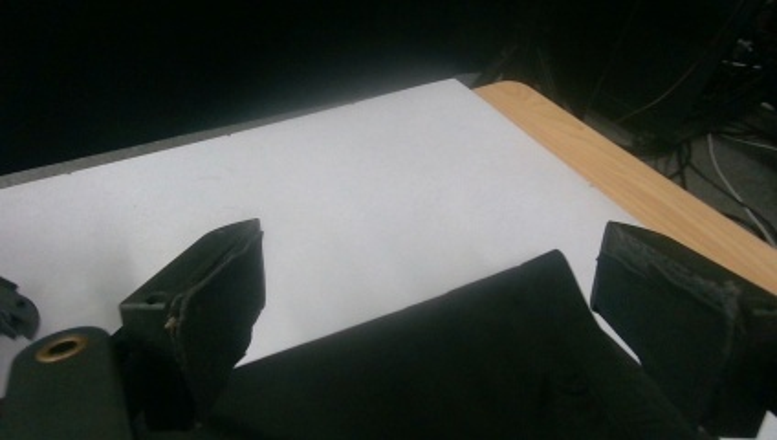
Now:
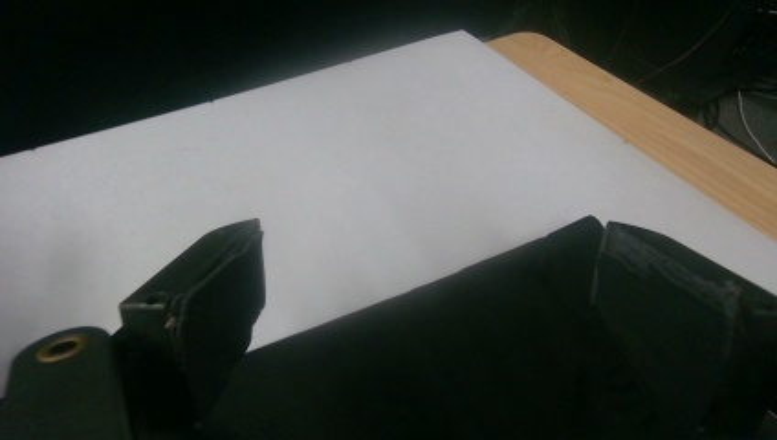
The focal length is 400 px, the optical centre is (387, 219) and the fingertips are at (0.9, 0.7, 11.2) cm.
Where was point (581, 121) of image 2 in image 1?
[554, 166]
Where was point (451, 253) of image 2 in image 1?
[439, 277]
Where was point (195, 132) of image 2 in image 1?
[215, 162]
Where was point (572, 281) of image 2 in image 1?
[541, 303]
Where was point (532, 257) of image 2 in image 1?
[508, 282]
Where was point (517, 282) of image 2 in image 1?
[495, 303]
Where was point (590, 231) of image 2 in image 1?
[557, 262]
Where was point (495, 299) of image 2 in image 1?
[476, 317]
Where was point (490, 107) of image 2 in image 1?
[475, 149]
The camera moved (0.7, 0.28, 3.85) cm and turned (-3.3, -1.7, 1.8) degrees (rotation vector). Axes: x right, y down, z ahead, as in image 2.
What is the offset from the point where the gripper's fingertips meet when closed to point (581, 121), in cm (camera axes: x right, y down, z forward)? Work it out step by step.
In image 1: (554, 166)
Lens distortion: small
Corrected for the turn = (554, 166) rotated by (3.3, 1.7, -1.8) degrees = (568, 136)
Disparity in y = 136 - 121 = 15 px
Pixels from centre = 136 - 219 = -83 px
Depth = (focal length · move down - pixels from centre · move ahead) / disparity = (400 · 0.28 - (-83) · 3.85) / 15 = (112 - (-319.55)) / 15 = 431.55 / 15 = 28.8 cm
Right of the camera = (x - centre x) · depth / focal length = (581 - 387) · 28.8 / 400 = 14.0 cm
Down from the camera = (y - centre y) · depth / focal length = (121 - 219) · 28.8 / 400 = -7.1 cm
From the fingertips = (right, down, depth) - fingertips = (14.0, -7.1, 28.8) - (0.9, 0.7, 11.2) = (13.1, -7.8, 17.6) cm
Between the fingers? no
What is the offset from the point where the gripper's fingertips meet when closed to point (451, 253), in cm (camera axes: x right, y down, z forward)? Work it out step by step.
In image 1: (439, 277)
Lens distortion: small
Corrected for the turn = (439, 277) rotated by (3.3, 1.7, -1.8) degrees = (452, 252)
Disparity in x = 452 - 451 = 1 px, too small to triangulate
Depth ≈ 22.0 cm
Right of the camera = (x - centre x) · depth / focal length = (451 - 387) · 22.0 / 400 = 3.5 cm
Down from the camera = (y - centre y) · depth / focal length = (253 - 219) · 22.0 / 400 = 1.9 cm
From the fingertips = (right, down, depth) - fingertips = (3.5, 1.9, 22.0) - (0.9, 0.7, 11.2) = (2.6, 1.2, 10.8) cm
Between the fingers? no
